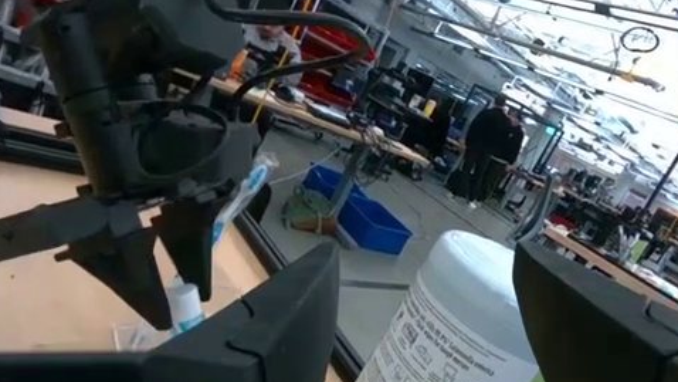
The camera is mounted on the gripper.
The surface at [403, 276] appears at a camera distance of 321 cm.
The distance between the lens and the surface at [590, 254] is 234 cm.
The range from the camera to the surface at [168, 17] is 24 cm.
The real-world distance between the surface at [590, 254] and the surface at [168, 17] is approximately 258 cm.
